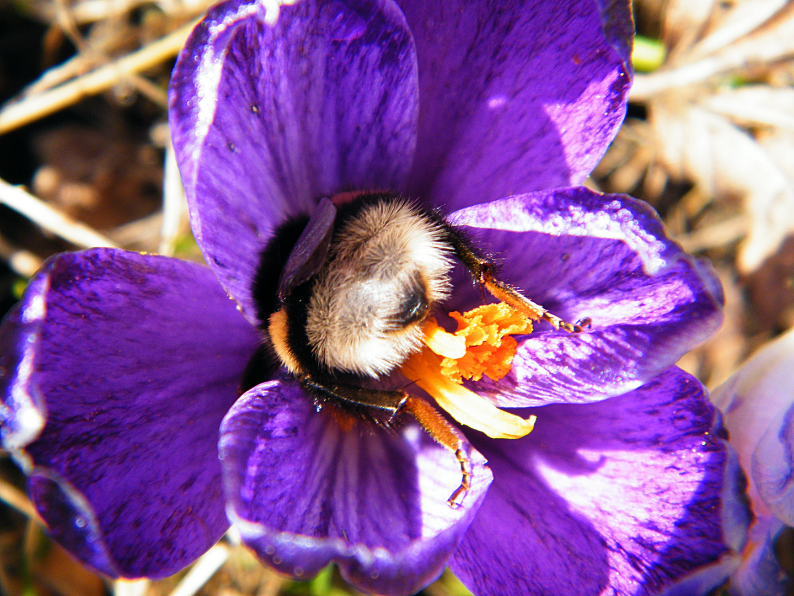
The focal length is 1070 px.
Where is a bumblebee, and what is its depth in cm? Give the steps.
Location: (364, 304)
Opposite edges: (274, 235), (469, 462)
Span in pixels = sqrt((469 - 274)^2 + (462 - 235)^2) = 299 px
Real span ≈ 1.8 cm
Distance from the camera = focal length * real span / span in pixels = 1070 * 1.8 / 299 = 6.4 cm
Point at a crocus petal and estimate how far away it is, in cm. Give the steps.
Location: (592, 285)
Opposite edges: (452, 216), (690, 347)
Span in pixels = sqrt((690 - 452)^2 + (347 - 216)^2) = 272 px
Real span ≈ 1.7 cm
Distance from the camera = focal length * real span / span in pixels = 1070 * 1.7 / 272 = 6.7 cm
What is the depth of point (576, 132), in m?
0.071
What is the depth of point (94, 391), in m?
0.063
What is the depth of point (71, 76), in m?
0.097
